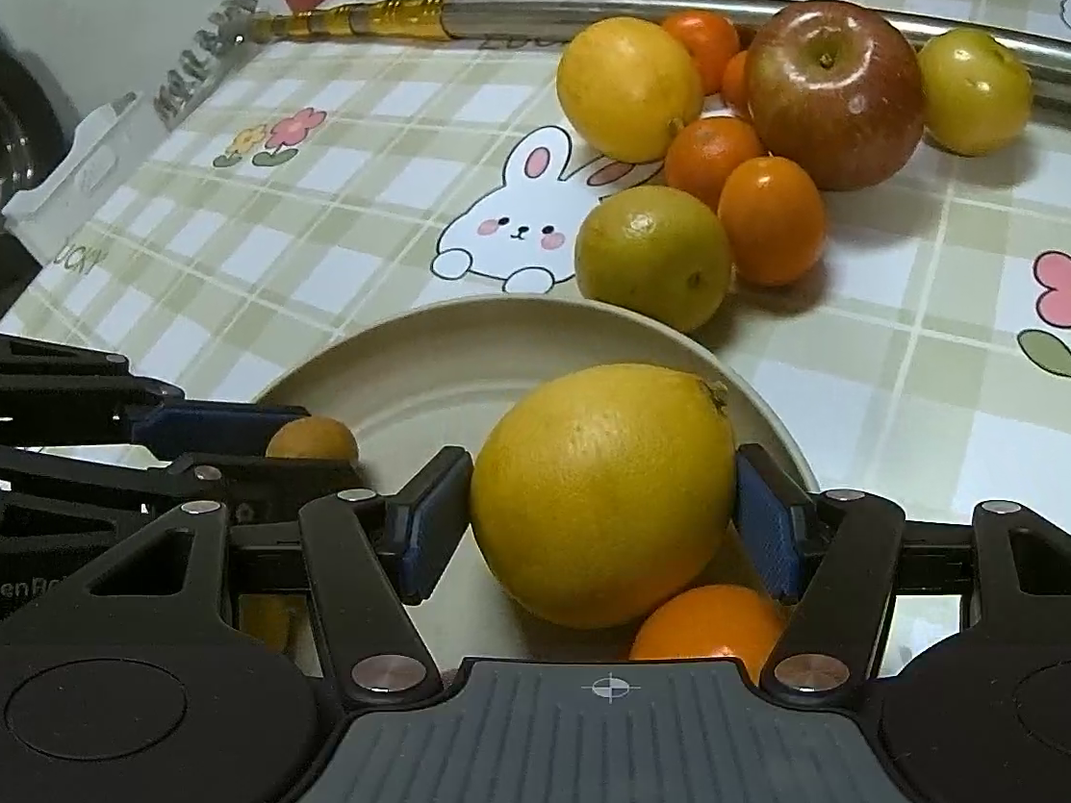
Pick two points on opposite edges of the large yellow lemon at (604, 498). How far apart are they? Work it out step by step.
Actual size: about 5.0 cm
Opposite edges: (604, 364), (604, 628)
Size in pixels = 628 - 364 = 264 px
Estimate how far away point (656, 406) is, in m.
0.129
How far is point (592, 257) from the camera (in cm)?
21.5
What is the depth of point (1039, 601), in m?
0.062
